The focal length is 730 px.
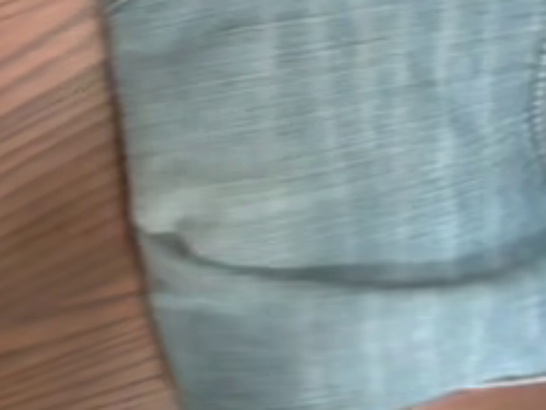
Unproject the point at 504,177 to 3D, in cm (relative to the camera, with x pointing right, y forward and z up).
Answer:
(10.2, 33.6, 1.2)

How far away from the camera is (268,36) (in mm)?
307

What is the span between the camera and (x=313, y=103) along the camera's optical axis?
31.4 centimetres

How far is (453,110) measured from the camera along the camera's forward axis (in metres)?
0.325

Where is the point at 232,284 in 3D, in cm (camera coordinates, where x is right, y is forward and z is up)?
(-1.9, 32.5, -3.6)

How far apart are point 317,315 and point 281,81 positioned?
0.106 metres

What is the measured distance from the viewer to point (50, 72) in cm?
30.2

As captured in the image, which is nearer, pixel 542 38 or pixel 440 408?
pixel 542 38

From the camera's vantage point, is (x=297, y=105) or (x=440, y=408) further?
(x=440, y=408)

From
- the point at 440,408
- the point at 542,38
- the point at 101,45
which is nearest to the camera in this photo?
the point at 101,45

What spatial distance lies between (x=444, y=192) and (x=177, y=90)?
4.98 inches

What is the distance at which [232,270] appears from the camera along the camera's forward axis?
0.324 metres

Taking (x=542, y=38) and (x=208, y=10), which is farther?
(x=542, y=38)

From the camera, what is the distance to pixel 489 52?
0.324m

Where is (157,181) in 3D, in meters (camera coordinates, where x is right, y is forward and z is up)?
(-0.051, 0.313, 0.010)

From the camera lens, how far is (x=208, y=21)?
1.005 feet

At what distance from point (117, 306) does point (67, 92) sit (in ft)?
0.316

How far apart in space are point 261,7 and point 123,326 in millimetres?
151

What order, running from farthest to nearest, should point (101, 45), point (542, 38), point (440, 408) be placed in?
point (440, 408)
point (542, 38)
point (101, 45)

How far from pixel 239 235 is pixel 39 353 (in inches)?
4.09

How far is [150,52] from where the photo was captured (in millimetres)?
307

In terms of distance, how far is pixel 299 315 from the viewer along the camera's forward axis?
33.0cm

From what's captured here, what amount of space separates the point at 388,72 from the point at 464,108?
0.125ft
